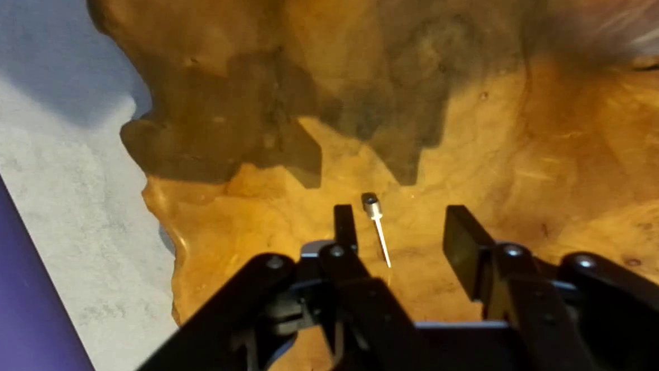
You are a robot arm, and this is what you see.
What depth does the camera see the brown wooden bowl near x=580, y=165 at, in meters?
0.178 m
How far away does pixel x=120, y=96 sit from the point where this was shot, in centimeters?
18.3 cm
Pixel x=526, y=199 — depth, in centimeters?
19.3 cm
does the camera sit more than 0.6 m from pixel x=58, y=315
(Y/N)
N
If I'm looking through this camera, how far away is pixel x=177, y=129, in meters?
0.149 m
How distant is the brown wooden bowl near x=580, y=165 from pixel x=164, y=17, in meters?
0.174 m
